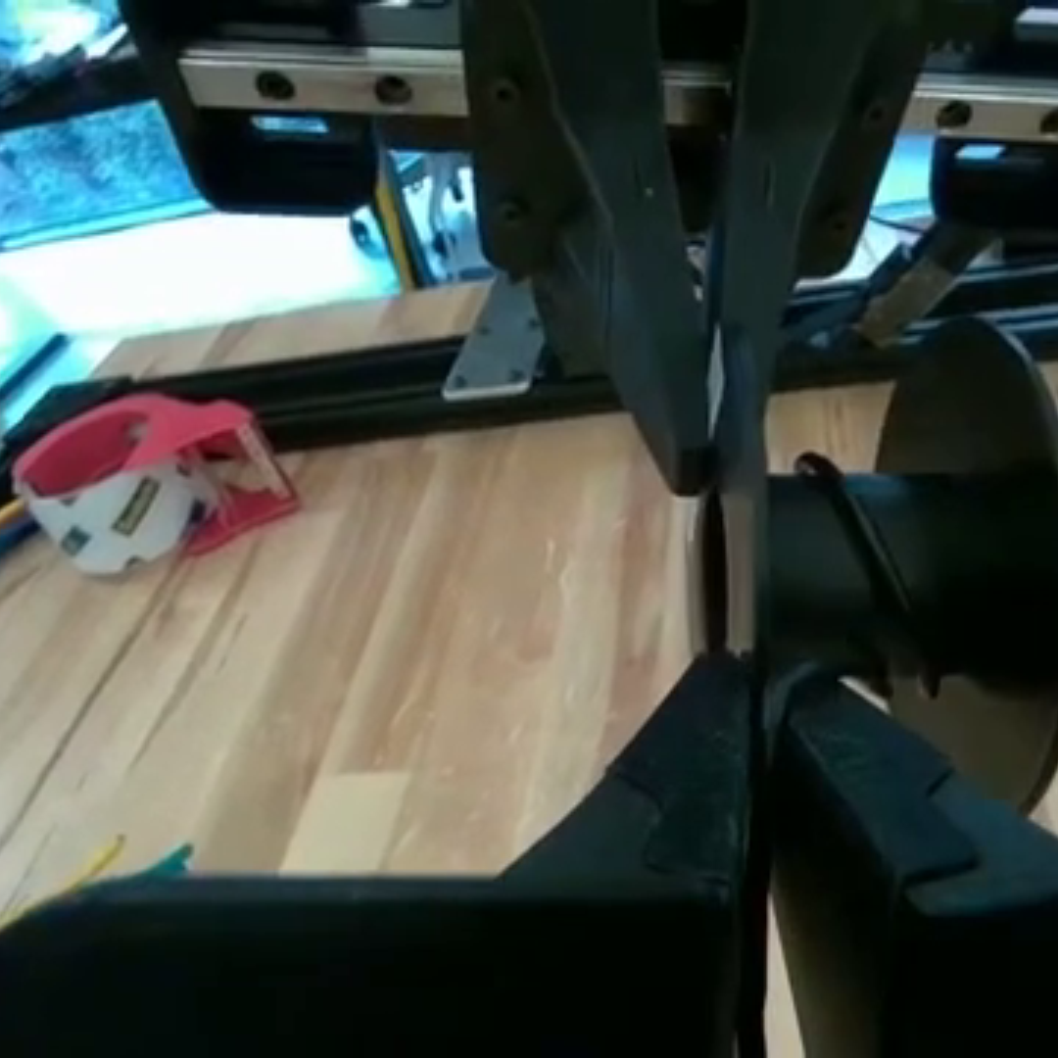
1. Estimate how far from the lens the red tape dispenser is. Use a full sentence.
The red tape dispenser appears at a camera distance of 47.8 cm.
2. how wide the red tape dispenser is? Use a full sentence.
The real width of the red tape dispenser is roughly 12.0 cm.
